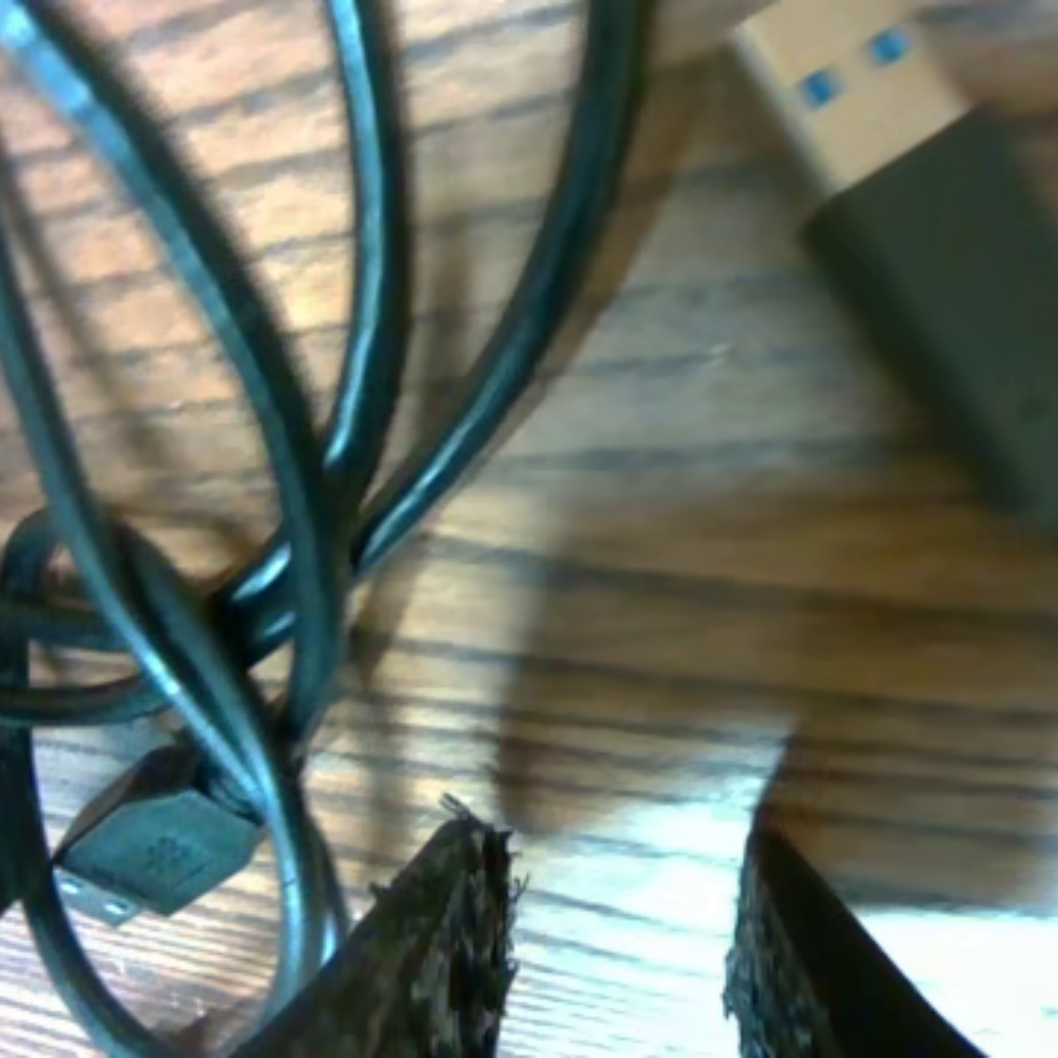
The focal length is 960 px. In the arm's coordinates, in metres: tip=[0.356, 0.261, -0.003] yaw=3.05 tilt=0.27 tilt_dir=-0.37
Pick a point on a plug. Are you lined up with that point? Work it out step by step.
Plug: at (160, 841)
Going straight down, the gripper lands at: (644, 838)
Offset right in the image: about -0.054 m
Offset up in the image: about -0.005 m
Image right, in the arm's axes = (cos(yaw), sin(yaw)) = (cos(3.05), sin(3.05)) = (-0.996, 0.091)
Image up, in the arm's axes = (-sin(yaw), cos(yaw)) = (-0.091, -0.996)
Move = offset right * image right + offset up * image up = -0.054 * (-0.996, 0.091) + (-0.005) * (-0.091, -0.996) = (0.054, 0.000) m
Target = tip + move = (0.356, 0.261) + (0.054, 0.000) = (0.410, 0.261) m
Distance to move = sqrt(0.054^2 + 0.000^2) = 0.054 m
Lined up (within 0.02 m)? 0.054 >= 0.02, so no
